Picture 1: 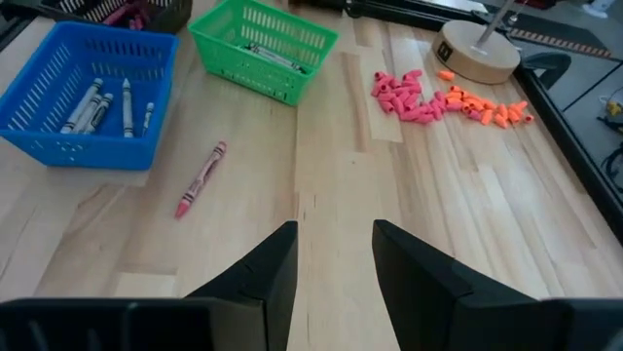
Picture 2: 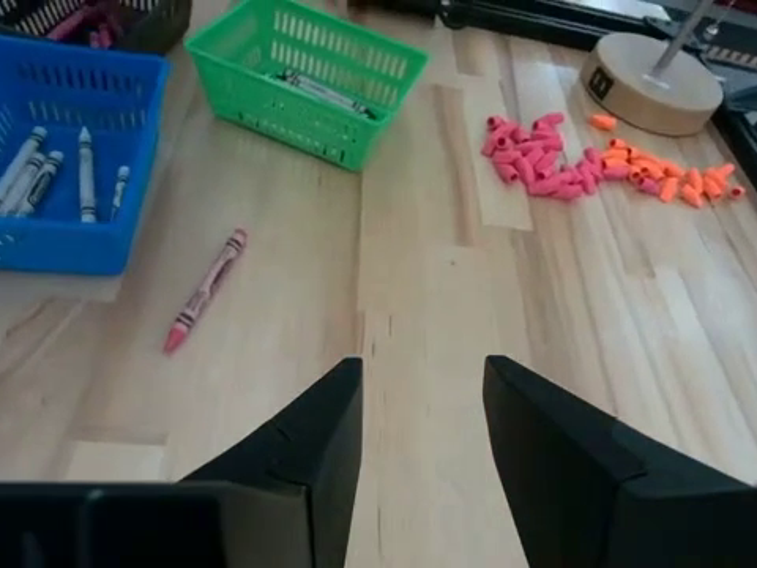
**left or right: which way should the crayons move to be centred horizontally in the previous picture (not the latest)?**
right

